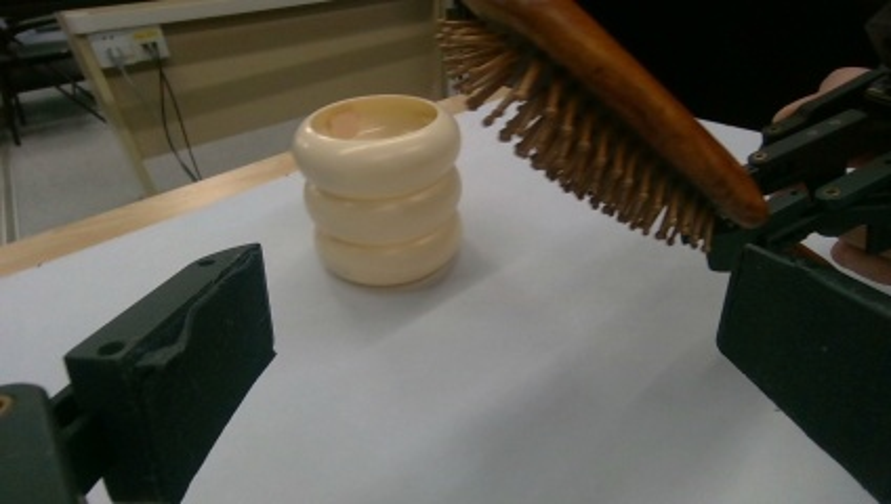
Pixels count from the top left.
Input: To grasp the cup at (379,190), what opening width is needed (centimeters)?
Output: roughly 10cm
